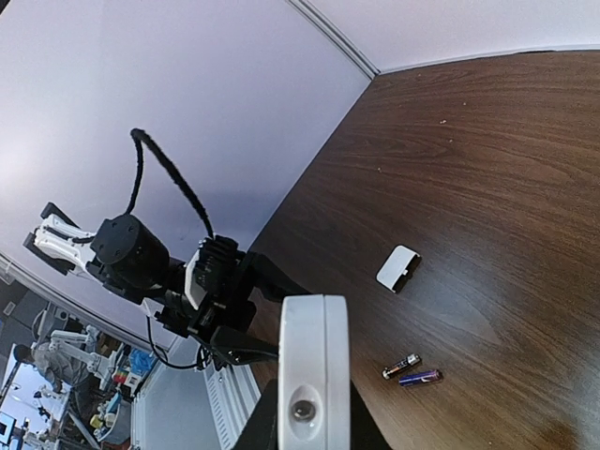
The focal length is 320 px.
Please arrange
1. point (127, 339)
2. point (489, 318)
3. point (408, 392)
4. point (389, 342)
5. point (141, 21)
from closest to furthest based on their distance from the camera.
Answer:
point (489, 318)
point (408, 392)
point (389, 342)
point (141, 21)
point (127, 339)

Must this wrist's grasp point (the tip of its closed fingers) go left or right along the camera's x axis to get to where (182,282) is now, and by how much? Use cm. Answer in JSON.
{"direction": "left", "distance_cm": 12.7}

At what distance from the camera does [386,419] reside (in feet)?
0.913

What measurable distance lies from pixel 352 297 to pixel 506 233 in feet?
0.715

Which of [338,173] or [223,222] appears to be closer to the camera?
[338,173]

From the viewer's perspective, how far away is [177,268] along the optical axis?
1.051 ft

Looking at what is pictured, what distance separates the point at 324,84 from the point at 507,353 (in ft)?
2.572

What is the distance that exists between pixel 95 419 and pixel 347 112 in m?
2.215

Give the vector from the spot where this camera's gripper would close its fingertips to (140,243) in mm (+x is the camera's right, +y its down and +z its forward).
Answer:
(-153, -36, 173)

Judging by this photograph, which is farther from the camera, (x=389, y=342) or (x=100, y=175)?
(x=100, y=175)

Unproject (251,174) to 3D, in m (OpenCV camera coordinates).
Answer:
(-0.135, -0.123, 0.802)

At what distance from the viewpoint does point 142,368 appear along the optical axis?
876mm

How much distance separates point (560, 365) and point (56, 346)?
1631 mm

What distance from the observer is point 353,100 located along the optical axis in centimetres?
86.1

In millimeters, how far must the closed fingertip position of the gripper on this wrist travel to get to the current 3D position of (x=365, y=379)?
276

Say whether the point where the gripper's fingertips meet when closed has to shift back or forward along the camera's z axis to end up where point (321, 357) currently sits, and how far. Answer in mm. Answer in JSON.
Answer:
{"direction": "back", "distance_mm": 28}

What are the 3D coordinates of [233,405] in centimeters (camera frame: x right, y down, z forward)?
(-11.9, 30.8, 46.8)

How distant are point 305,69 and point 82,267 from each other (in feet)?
2.329

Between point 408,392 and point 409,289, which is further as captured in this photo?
point 409,289

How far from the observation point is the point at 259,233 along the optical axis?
30.90 inches

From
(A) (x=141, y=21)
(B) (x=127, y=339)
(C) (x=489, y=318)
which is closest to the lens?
(C) (x=489, y=318)

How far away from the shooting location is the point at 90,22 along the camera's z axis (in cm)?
54.3

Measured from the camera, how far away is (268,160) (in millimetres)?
811

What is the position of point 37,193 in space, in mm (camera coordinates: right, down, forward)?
(-663, -73, 592)

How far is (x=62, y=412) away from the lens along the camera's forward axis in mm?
2290

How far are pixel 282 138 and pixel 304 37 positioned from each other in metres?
0.291

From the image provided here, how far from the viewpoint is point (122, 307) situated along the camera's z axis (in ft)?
2.461
